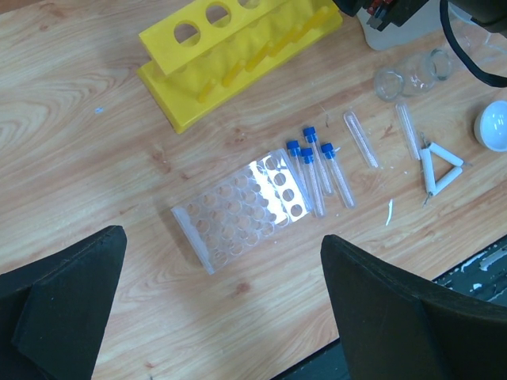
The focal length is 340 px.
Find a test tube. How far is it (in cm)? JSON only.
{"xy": [332, 162], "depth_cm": 40.6}
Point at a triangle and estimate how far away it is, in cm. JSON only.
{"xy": [435, 185], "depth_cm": 42.8}
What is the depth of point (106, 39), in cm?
34.9
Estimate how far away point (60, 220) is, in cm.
34.4
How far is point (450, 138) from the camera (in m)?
0.445
